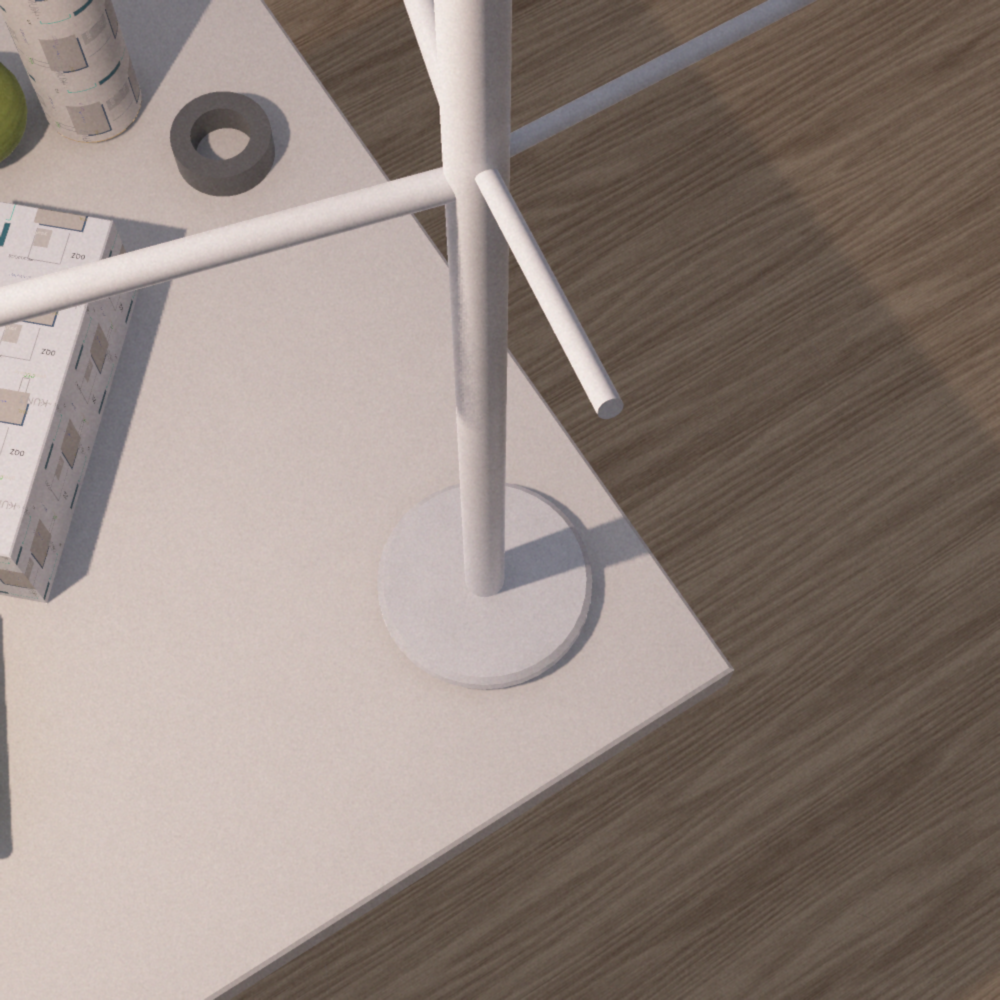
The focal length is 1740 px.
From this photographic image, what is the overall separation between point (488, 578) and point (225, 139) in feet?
0.997

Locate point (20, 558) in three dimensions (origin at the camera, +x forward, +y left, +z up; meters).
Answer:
(0.797, 0.220, -0.027)

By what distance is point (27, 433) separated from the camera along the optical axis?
80.4 cm

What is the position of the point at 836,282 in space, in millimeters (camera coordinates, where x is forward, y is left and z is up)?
(1872, -363, 234)

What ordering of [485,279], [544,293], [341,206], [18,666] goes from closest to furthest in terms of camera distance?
[544,293], [341,206], [485,279], [18,666]

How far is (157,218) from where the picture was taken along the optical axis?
0.924m

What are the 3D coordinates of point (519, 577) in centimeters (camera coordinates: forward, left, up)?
(83.8, -0.9, -3.7)

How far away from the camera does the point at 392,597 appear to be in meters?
0.834

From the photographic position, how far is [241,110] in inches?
36.47

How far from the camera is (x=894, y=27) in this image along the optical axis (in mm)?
1990

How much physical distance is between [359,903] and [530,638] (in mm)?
146

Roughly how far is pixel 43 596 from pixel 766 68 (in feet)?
4.450

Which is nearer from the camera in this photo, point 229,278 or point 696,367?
point 229,278

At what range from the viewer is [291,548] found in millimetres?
858

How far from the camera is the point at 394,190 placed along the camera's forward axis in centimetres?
48.9

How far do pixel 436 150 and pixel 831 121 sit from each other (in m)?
0.444

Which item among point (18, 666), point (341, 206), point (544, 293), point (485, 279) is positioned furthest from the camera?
point (18, 666)

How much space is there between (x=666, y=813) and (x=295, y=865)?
35.84 inches

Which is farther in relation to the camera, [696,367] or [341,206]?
[696,367]

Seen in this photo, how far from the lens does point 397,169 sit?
192.2 centimetres

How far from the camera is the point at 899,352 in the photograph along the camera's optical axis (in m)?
1.843

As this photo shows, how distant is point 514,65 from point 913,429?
2.005 feet
